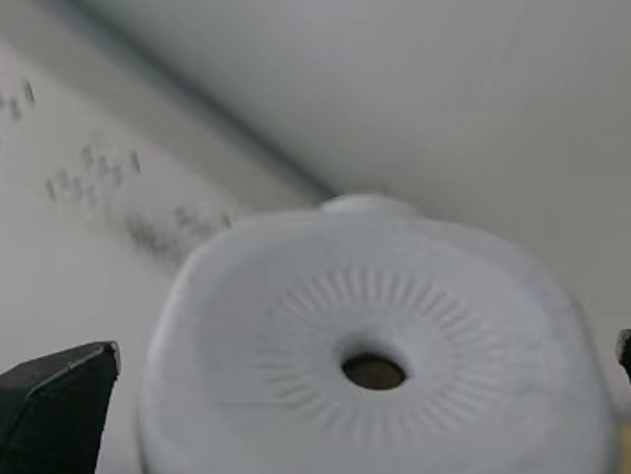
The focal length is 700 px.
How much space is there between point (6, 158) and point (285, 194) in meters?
0.112

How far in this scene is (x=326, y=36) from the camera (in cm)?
23.0

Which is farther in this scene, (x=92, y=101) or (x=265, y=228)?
(x=92, y=101)

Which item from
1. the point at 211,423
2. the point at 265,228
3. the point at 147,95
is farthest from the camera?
the point at 147,95

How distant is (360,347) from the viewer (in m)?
0.092

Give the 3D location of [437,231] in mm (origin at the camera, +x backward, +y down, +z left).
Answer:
(-104, 0, -18)

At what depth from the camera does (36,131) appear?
254mm

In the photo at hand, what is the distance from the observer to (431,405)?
0.081 m

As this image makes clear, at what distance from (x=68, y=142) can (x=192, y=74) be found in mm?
51

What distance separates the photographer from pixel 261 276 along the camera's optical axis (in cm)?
9.6

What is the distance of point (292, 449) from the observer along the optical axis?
74mm

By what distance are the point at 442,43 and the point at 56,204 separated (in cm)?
17.0

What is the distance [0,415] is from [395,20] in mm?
180

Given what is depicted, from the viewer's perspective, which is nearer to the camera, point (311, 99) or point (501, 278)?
point (501, 278)

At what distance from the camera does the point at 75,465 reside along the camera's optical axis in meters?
0.076

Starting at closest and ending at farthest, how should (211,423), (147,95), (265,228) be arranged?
(211,423) < (265,228) < (147,95)

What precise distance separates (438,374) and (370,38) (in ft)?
0.529

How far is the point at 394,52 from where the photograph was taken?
22.7 centimetres

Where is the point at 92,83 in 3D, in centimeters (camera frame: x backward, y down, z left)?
(-22.8, -4.9, 7.2)

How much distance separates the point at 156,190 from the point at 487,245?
0.188 m

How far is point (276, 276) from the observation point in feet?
0.316

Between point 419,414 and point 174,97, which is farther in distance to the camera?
point 174,97

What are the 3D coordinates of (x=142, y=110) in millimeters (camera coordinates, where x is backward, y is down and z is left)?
(-233, -41, 57)
